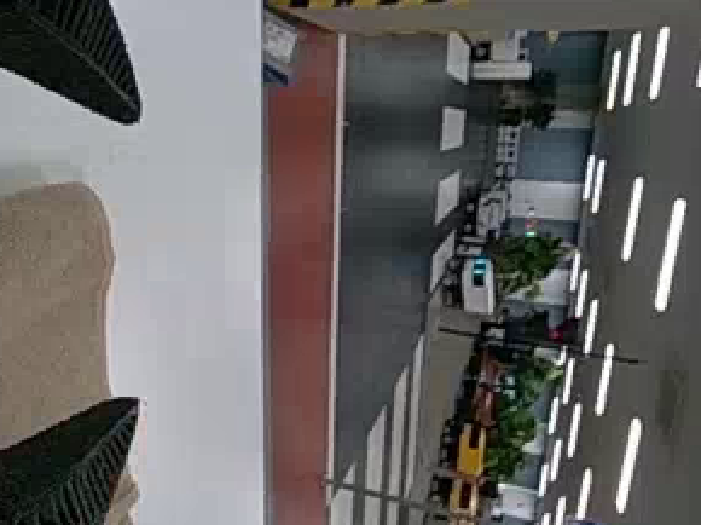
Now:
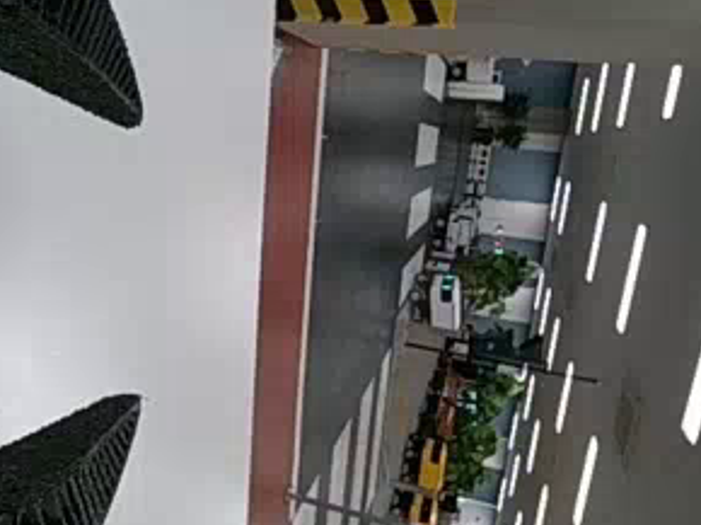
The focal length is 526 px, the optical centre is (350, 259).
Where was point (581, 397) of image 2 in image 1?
[622, 379]
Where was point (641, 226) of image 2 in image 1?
[679, 200]
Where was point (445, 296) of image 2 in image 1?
[478, 280]
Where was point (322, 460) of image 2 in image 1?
[357, 447]
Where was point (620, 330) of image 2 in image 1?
[660, 308]
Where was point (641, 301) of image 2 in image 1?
[681, 277]
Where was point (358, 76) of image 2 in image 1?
[378, 60]
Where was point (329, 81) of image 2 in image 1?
[348, 66]
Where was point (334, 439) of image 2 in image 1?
[369, 425]
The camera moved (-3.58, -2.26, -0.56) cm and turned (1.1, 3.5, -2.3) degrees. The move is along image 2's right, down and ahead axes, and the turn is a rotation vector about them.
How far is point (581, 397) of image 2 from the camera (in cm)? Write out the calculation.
Same point in image 1: (622, 379)
Lens distortion: small
Corrected for the turn = (622, 379) rotated by (-1.1, -3.5, 2.3) degrees = (579, 396)
Shift in x = 579 - 581 = -2 px, too small to triangulate
Depth ≈ 776.0 cm
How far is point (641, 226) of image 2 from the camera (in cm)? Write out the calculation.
Same point in image 1: (679, 200)
Lens distortion: small
Corrected for the turn = (679, 200) rotated by (-1.1, -3.5, 2.3) degrees = (637, 224)
Shift in x = 637 - 641 = -4 px, too small to triangulate
Depth ≈ 592.2 cm
